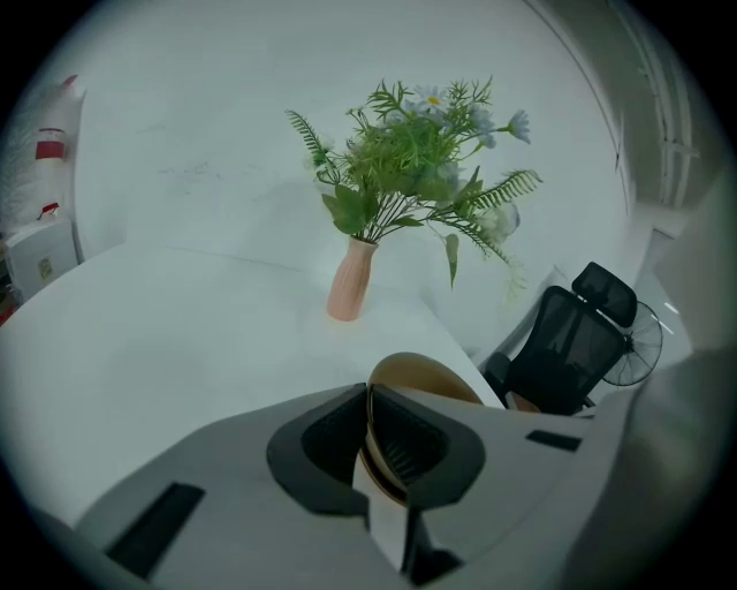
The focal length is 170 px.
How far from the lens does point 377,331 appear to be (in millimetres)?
291

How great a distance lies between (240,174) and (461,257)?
0.59 metres

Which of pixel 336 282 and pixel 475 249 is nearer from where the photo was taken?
pixel 336 282

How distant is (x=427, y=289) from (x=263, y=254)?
1.481ft

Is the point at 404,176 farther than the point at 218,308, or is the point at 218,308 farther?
the point at 218,308

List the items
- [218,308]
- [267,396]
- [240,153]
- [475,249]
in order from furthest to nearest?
1. [475,249]
2. [240,153]
3. [218,308]
4. [267,396]

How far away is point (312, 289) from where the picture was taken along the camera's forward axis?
0.34 metres

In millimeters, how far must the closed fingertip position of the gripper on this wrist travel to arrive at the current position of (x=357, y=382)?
98

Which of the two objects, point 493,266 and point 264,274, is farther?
point 493,266

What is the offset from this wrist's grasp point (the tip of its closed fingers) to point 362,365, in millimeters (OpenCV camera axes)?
(-15, 37, 107)

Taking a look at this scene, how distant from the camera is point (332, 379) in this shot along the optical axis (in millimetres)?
185

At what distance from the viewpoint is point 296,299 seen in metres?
0.29

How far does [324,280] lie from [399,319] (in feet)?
0.61

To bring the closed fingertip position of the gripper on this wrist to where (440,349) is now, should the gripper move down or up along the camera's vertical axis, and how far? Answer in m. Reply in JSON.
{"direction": "down", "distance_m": 0.045}

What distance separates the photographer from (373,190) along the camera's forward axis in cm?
18.4

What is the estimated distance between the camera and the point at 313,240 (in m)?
0.37

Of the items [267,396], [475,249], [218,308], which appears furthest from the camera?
[475,249]

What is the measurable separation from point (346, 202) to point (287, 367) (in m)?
0.20

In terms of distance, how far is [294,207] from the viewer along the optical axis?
32.9cm

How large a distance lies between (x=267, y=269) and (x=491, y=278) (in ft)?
2.21

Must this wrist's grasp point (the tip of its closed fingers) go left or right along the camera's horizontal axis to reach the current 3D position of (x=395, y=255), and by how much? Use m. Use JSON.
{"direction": "right", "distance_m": 0.062}

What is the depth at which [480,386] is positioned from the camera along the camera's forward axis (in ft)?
0.79

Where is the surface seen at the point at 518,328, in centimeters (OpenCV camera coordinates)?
(78.6, 16.9, 72.7)

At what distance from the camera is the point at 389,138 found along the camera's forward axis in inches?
4.87

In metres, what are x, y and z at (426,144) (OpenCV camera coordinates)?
(0.048, -0.123, 0.109)

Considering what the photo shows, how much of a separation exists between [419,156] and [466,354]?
0.84m

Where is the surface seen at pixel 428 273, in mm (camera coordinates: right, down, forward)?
(173, -65, 472)
